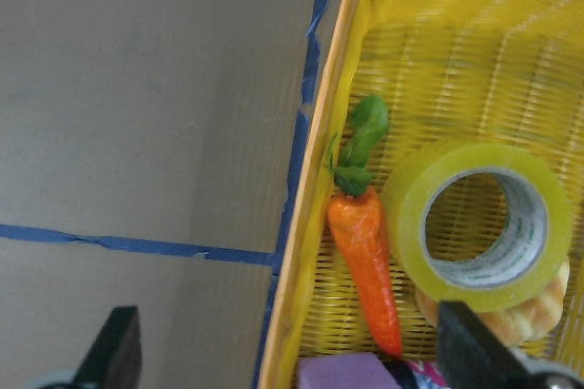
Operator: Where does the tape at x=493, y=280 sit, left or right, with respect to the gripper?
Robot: Relative to my fingers, the tape at x=493, y=280 is on my right.
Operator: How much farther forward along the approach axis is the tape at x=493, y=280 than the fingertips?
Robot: In the gripper's forward direction, the gap from the tips to the tape at x=493, y=280 measures 15.3 centimetres.
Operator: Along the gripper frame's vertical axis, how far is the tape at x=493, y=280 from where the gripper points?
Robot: In gripper coordinates, the vertical correction needed to align with the tape at x=493, y=280 is 4.9 centimetres down.
